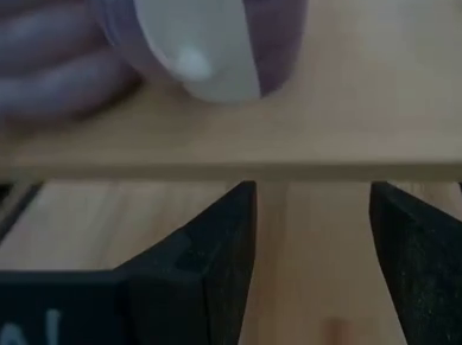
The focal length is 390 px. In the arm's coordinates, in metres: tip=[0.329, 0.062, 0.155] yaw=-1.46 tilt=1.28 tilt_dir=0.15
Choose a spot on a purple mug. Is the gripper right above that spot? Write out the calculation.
Purple mug: pixel (201, 1)
Spot straight below the gripper: (325, 242)
Error right in the image ≈ -0.035 m
Error up in the image ≈ 0.060 m
Image right, in the arm's axes = (cos(yaw), sin(yaw)) = (cos(-1.46), sin(-1.46)) = (0.111, -0.994)
Image up, in the arm's axes = (-sin(yaw), cos(yaw)) = (0.994, 0.111)
Move = error right * image right + error up * image up = -0.035 * (0.111, -0.994) + 0.060 * (0.994, 0.111) = (0.056, 0.041) m
New position = tip + move = (0.329, 0.062) + (0.056, 0.041) = (0.385, 0.103) m
Distance to move = sqrt(0.056^2 + 0.041^2) = 0.069 m
Lined up (within 0.02 m)? 0.069 >= 0.02, so no
